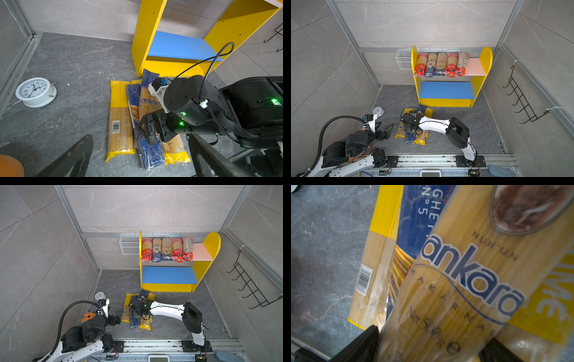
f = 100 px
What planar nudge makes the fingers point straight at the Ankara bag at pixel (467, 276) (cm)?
2.7 cm to the right, then 5.8 cm up

